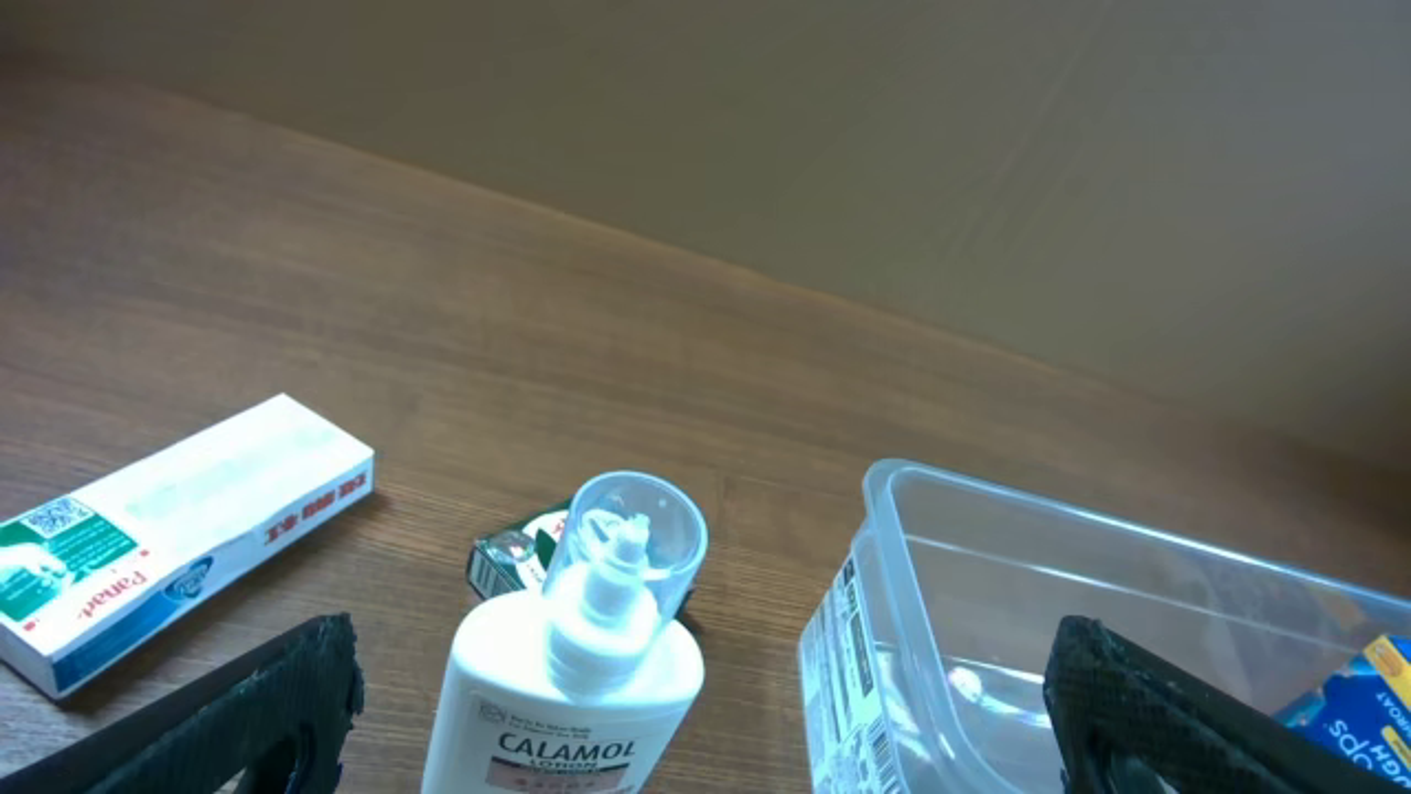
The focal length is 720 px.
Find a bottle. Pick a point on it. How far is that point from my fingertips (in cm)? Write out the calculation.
Where the fingertips would meet: at (702, 652), depth ≈ 9.5 cm
Bottle: at (576, 669), depth ≈ 15.3 cm
Ahead = object depth - fingertip depth = 15.3 - 9.5 = 5.8 cm
Right of the fingertips ≈ -2.8 cm
Down from the fingertips ≈ 2.4 cm
Distance = sqrt(ahead^2 + right^2 + down^2) = sqrt(5.8^2 + (-2.8)^2 + 2.4^2) = 6.9 cm
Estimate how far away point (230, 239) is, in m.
0.42
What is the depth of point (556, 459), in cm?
36.1
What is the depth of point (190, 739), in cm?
6.6
